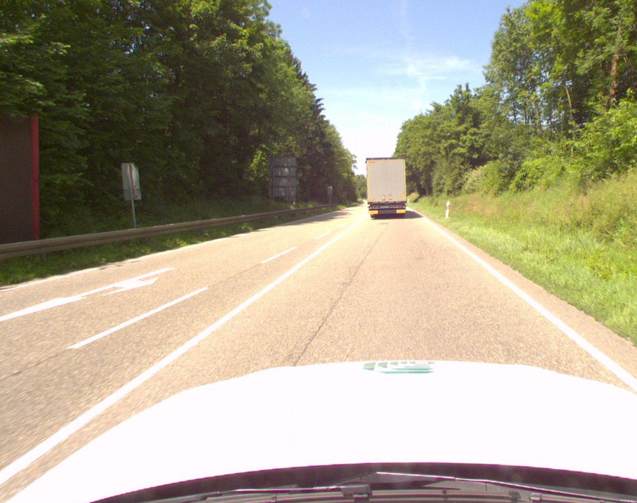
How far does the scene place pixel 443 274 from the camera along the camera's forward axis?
8332 mm

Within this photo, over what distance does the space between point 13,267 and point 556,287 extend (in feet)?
36.2

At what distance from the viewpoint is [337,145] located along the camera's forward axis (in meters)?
71.6

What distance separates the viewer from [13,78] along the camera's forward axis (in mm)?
12764

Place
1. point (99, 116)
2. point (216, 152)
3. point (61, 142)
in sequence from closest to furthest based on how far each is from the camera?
point (61, 142), point (99, 116), point (216, 152)

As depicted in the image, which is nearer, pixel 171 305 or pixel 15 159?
pixel 171 305

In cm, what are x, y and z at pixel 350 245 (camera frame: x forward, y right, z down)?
(1377, 110, -20)

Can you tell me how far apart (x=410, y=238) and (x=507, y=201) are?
937 centimetres

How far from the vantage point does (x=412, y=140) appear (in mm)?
70626

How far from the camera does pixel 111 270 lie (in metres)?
11.3

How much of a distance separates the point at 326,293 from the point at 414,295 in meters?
1.39

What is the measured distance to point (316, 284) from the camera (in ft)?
26.3

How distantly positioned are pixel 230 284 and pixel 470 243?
8.06 metres

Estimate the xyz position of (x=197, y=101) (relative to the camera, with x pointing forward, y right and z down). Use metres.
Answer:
(28.12, -7.21, -9.24)

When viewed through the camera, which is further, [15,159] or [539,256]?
[15,159]

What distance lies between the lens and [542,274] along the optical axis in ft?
24.9

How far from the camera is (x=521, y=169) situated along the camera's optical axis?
21.4 meters

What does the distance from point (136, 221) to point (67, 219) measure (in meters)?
3.10

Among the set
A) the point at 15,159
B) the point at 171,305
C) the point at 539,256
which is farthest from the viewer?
the point at 15,159

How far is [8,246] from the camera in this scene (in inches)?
427

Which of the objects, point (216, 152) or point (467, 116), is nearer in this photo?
point (216, 152)

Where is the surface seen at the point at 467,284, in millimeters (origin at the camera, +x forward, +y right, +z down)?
(7324, 2565, 568)

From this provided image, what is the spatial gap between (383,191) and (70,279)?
19.8 m
